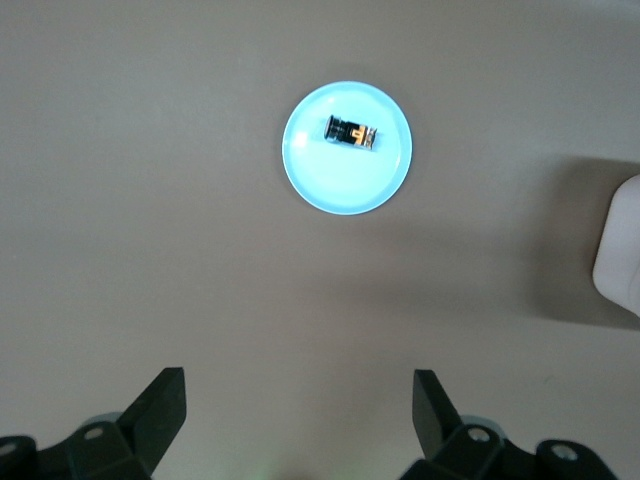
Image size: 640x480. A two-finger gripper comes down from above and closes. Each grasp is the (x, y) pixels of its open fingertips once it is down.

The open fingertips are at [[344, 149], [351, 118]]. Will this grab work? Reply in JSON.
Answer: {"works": true}

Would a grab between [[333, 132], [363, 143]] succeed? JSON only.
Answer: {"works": false, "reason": "too_narrow"}

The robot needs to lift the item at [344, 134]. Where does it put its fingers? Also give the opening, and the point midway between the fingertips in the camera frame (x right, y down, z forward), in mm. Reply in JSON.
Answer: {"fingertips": [[344, 151], [354, 117]], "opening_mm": 49, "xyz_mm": [38, -158, 558]}

